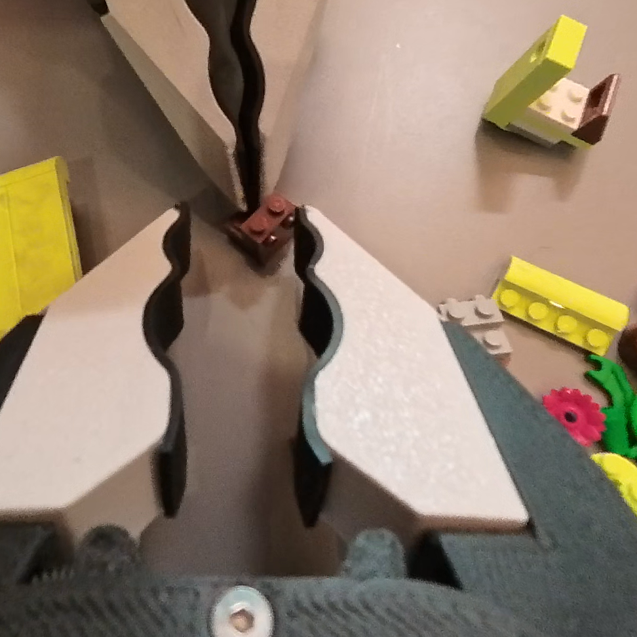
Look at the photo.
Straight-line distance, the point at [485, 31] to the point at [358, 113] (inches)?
2.3 in
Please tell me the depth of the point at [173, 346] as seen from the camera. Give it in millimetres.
159 mm
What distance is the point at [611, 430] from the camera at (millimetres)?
155 mm
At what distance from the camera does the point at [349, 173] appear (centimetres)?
17.6 cm
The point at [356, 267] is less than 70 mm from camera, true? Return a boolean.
False
